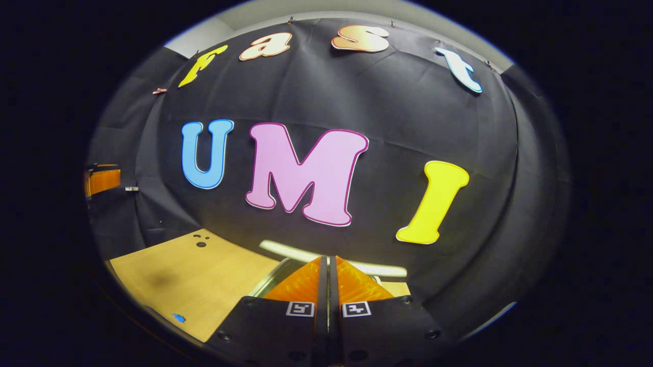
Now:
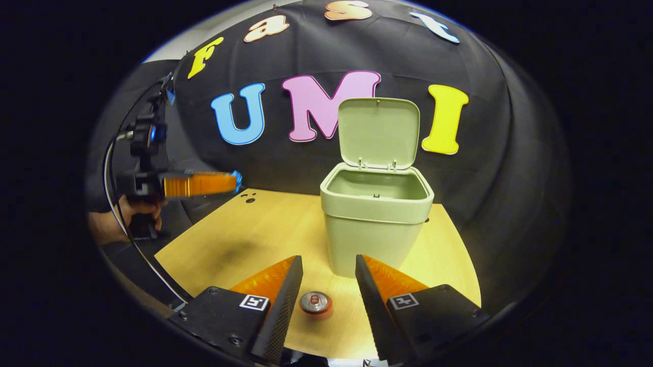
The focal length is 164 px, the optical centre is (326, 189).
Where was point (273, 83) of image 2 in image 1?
[242, 125]
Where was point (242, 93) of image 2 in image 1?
[210, 126]
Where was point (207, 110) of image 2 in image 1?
[178, 134]
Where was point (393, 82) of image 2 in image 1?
[382, 153]
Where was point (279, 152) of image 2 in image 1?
[237, 208]
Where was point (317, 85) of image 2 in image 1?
[288, 142]
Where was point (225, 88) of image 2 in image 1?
[199, 115]
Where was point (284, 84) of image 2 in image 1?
[253, 130]
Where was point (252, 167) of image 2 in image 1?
[207, 212]
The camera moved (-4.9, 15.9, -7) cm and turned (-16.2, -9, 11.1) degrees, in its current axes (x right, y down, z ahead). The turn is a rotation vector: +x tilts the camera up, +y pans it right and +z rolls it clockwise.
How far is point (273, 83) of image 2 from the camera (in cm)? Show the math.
In image 1: (242, 125)
Lens distortion: too large to triangulate
Depth by eye ≈ 47.9 cm
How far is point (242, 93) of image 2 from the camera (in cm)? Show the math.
In image 1: (210, 126)
Lens distortion: too large to triangulate
Depth by eye ≈ 50.4 cm
